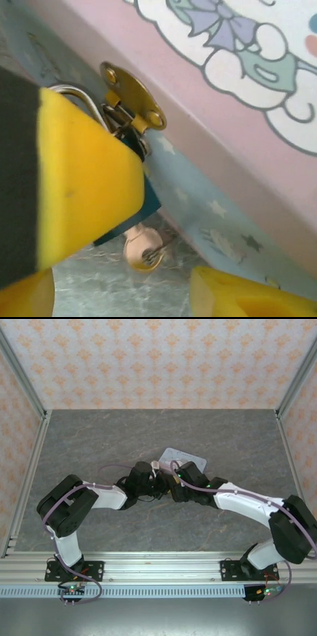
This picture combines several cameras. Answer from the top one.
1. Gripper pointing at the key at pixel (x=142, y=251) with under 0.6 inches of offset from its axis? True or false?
False.
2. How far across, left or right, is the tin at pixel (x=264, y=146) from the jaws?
For the tin at pixel (x=264, y=146): 3.0 centimeters to the right.
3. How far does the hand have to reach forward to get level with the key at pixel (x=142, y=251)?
5.5 centimeters from the fingertips.
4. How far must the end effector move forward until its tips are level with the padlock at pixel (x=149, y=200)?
Approx. 0.6 centimeters.
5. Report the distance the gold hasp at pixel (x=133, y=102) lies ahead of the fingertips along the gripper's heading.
Approx. 0.8 centimeters.
